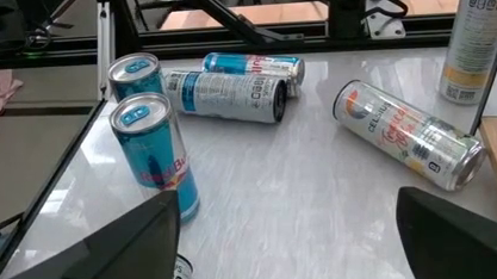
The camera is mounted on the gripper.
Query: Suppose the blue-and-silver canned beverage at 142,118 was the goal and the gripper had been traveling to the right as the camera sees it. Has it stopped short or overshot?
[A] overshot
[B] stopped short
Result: [A] overshot
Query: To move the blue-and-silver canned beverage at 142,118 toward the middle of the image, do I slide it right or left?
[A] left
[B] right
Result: [B] right
